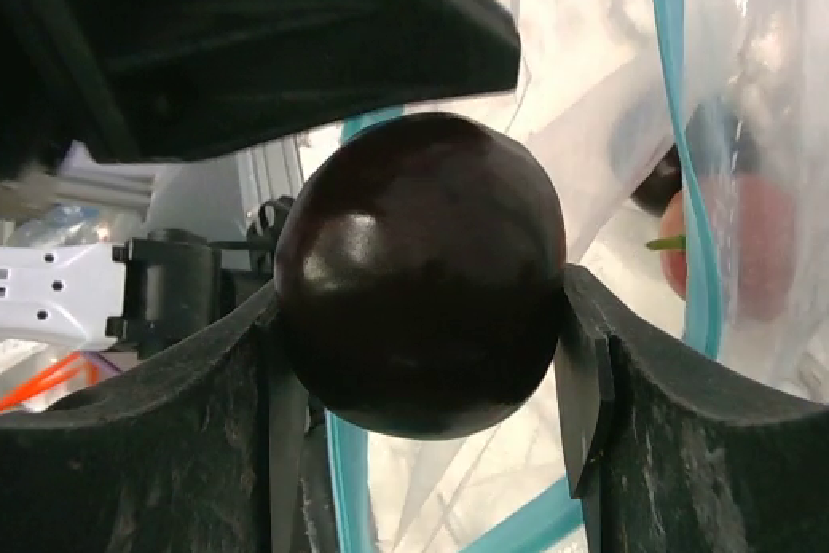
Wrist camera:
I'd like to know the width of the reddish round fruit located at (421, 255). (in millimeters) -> about 53 mm
